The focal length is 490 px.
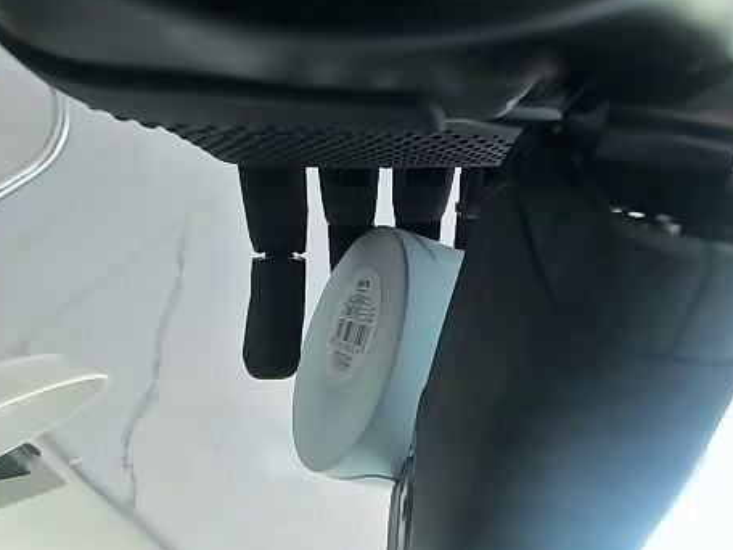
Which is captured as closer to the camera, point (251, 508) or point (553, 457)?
point (553, 457)

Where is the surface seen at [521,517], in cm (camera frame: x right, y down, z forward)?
(2.4, 3.8, 7.6)

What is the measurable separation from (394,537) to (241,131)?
8.6 cm

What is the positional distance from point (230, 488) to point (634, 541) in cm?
65.4

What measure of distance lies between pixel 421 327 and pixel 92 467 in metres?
0.638

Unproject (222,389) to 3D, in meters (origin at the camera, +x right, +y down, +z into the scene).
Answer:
(-0.190, 0.153, 0.663)

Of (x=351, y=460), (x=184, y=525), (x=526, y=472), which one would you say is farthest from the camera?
(x=184, y=525)

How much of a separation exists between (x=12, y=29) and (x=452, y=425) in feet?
0.250

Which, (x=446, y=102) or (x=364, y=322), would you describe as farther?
(x=364, y=322)

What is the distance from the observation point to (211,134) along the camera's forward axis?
0.084 metres

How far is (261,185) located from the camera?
0.144 metres

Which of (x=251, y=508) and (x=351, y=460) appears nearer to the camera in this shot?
(x=351, y=460)

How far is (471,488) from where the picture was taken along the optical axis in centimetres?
7.9

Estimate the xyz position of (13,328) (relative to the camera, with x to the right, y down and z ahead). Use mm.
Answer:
(-419, 64, 602)

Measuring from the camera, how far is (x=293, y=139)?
89 millimetres

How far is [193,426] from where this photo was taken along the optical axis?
0.645 m

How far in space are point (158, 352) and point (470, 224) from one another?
601mm

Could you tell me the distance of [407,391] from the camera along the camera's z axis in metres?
0.100

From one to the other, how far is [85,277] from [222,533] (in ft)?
1.197

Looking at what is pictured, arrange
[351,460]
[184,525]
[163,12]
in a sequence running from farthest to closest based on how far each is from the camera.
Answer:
[184,525] > [351,460] > [163,12]

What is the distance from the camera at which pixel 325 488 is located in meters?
0.679

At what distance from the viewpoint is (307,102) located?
0.061 m

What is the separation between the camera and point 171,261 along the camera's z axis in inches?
26.42
